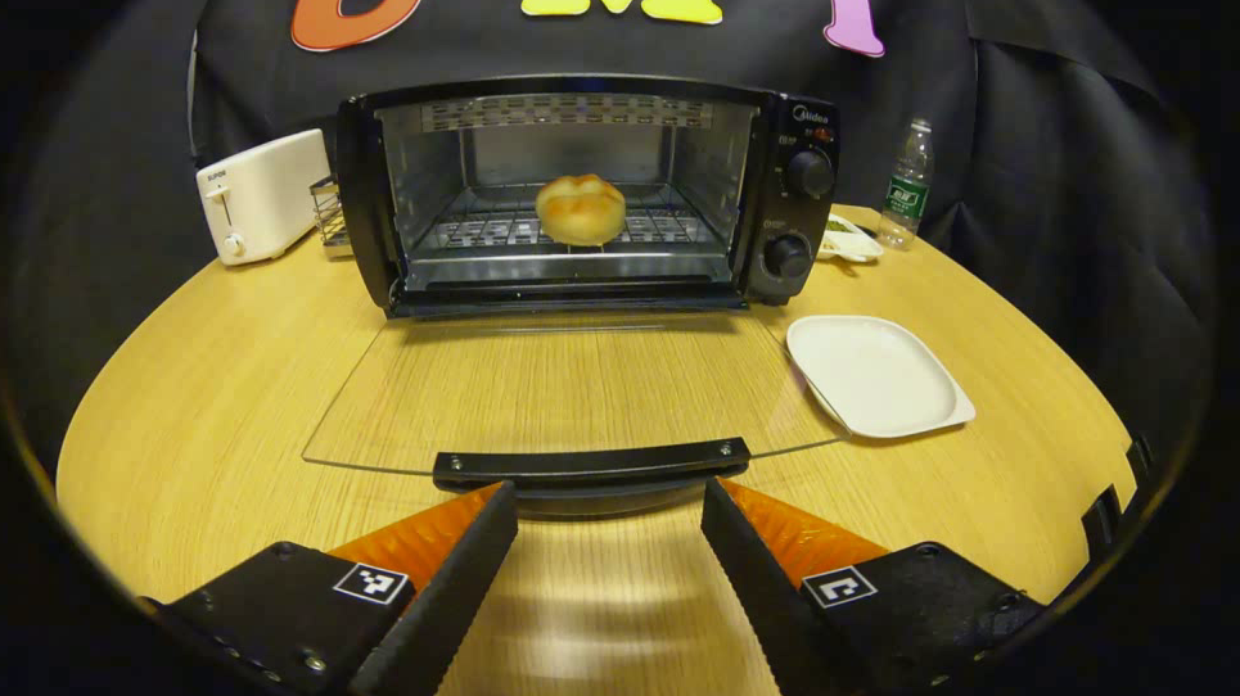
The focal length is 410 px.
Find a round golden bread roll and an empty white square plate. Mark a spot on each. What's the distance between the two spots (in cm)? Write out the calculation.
Round golden bread roll: pixel (581, 209), depth ≈ 27.5 cm
Empty white square plate: pixel (878, 375), depth ≈ 24.4 cm
Difference in the image plane ≈ 24.5 cm
Depth difference = 27.5 - 24.4 = 3.1 cm
Total distance = √(difference in the image plane² + depth difference²) = √(24.5² + 3.1²) = 24.7 cm
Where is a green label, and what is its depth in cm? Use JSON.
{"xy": [906, 184], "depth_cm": 39.8}
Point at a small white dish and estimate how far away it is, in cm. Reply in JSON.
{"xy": [850, 238], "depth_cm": 42.2}
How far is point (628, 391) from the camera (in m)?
0.24
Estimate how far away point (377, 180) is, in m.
0.22
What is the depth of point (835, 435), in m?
0.20
